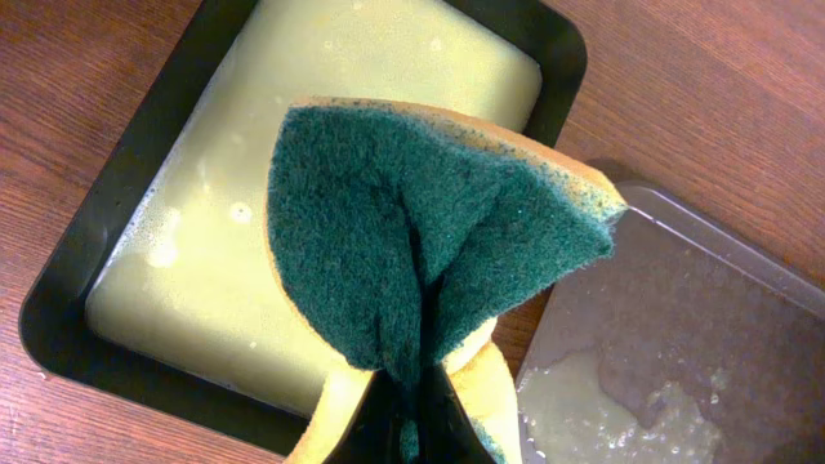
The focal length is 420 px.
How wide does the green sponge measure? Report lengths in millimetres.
53
